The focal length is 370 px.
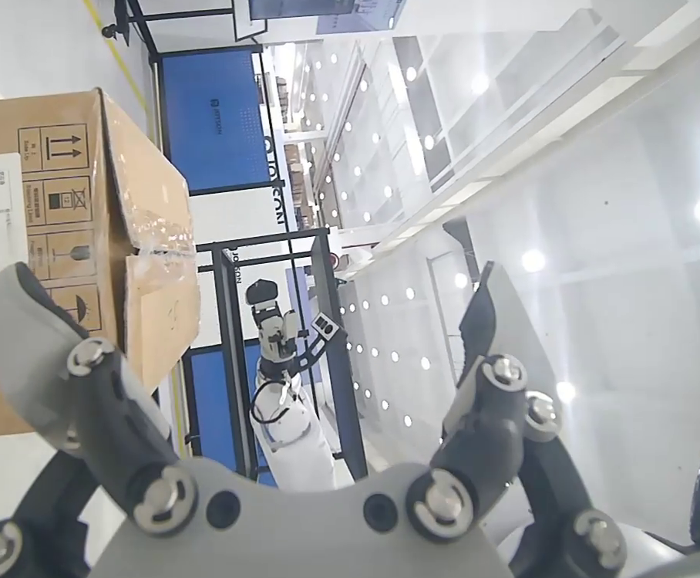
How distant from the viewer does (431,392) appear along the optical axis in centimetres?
587.6

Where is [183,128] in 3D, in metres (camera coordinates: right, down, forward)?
(-1.526, -1.468, 3.103)

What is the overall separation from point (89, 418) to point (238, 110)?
3741 millimetres

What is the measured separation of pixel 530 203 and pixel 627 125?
126.4 centimetres

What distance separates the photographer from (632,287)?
4059 mm

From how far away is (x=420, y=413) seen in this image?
6.04 metres

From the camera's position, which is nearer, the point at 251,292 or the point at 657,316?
the point at 251,292

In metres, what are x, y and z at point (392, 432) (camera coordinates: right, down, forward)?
(0.685, 2.337, 6.403)

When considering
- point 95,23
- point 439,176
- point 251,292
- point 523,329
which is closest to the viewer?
point 523,329

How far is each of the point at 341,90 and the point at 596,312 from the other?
4296mm

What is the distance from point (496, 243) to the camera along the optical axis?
16.996 ft

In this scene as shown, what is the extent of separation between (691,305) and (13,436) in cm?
484.9

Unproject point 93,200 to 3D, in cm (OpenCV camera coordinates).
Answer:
(-17.5, -6.0, 22.7)

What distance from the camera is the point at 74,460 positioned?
0.07 meters

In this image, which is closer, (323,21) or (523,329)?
(523,329)

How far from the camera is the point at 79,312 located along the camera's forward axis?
0.23 metres

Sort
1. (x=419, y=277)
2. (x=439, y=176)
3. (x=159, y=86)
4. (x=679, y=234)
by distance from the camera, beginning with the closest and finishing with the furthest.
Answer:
(x=159, y=86) < (x=679, y=234) < (x=439, y=176) < (x=419, y=277)

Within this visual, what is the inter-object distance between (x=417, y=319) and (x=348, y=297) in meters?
1.50

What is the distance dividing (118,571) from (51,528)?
32 millimetres

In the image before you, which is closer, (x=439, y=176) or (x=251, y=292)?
(x=251, y=292)

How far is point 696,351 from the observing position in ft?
12.08

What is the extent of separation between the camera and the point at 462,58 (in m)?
4.46

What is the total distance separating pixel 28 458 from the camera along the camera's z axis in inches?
13.91
